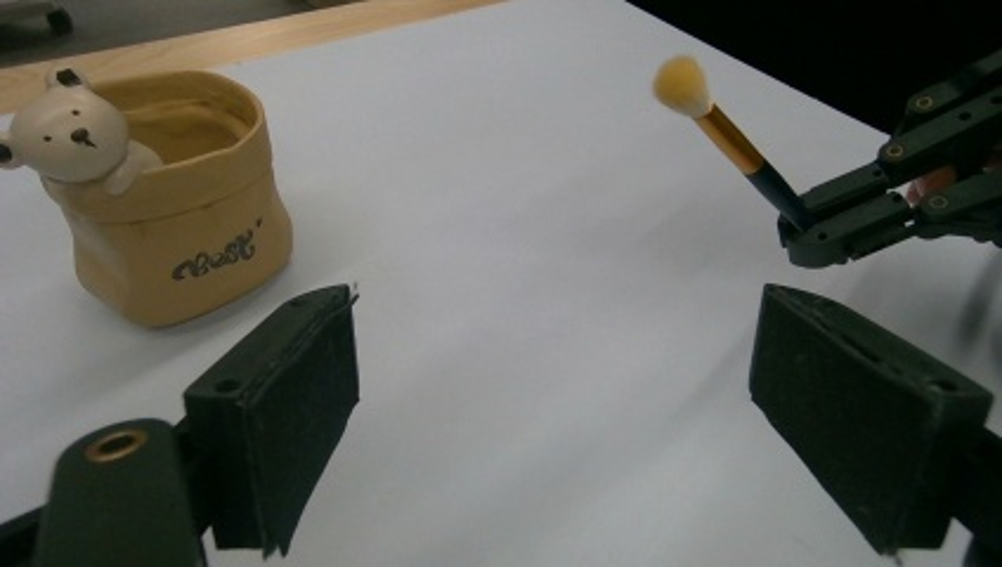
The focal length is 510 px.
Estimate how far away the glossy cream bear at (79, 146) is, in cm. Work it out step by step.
True size ≈ 3.0 cm
Endpoints: (46, 183), (116, 108)
Size in pixels = √((116 − 46)² + (183 − 108)²) = 103 px
Distance from the camera = focal length × true size ÷ size in pixels = 510 × 3.0 ÷ 103 = 14.9 cm
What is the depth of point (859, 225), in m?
0.187
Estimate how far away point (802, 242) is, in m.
0.195
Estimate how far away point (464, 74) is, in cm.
39.5
